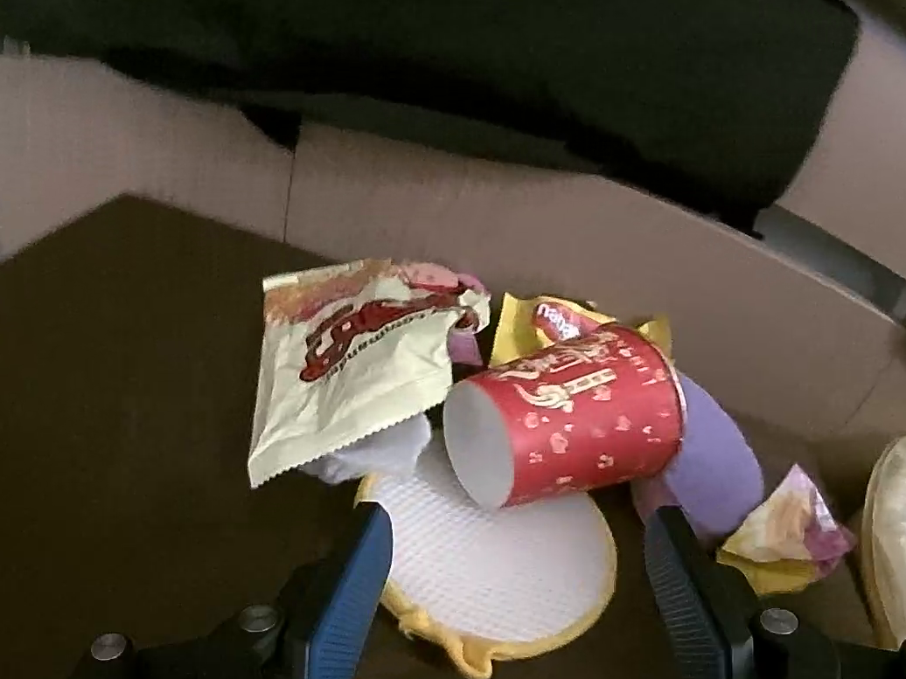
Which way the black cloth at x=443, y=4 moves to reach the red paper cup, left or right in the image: right.
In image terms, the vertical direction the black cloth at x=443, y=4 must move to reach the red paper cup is down.
